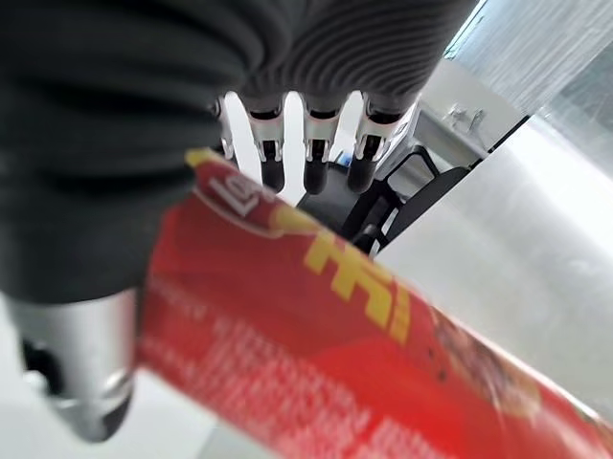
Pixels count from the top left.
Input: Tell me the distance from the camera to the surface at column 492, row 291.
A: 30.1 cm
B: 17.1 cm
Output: A
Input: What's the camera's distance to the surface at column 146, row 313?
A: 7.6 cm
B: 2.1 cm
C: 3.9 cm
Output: A
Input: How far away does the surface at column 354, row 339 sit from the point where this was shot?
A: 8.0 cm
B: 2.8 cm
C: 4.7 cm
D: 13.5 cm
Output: A
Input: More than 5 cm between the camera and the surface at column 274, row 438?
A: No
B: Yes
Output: B
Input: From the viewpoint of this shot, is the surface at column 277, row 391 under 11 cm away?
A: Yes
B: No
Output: A
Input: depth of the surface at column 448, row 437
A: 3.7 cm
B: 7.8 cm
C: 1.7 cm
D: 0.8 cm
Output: B
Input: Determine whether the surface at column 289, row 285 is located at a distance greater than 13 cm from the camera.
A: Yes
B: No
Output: B
